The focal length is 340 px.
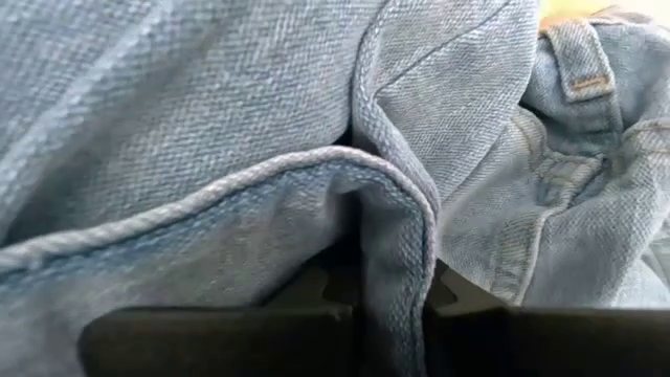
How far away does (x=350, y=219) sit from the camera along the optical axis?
79mm

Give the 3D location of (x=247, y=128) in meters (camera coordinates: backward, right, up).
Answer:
(-0.060, -0.015, 0.011)

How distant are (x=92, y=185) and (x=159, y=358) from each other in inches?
1.38

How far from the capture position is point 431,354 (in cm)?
6.2

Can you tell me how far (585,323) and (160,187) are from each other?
6.1 cm

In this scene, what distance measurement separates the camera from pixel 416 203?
6.7 centimetres

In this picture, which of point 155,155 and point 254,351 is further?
point 155,155

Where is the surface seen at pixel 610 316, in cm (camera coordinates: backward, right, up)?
(-3.5, 2.9, -1.3)

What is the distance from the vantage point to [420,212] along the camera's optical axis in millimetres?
67

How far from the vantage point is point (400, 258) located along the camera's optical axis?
6.8 cm

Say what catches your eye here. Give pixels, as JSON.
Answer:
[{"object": "denim", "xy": [387, 209]}]

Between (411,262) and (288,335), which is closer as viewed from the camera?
(288,335)

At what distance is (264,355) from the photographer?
35 millimetres

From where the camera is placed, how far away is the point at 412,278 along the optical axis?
6.7 cm

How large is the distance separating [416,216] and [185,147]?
0.04 meters

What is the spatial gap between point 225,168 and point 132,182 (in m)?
0.01

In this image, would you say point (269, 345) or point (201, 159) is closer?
point (269, 345)

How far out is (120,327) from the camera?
0.03m
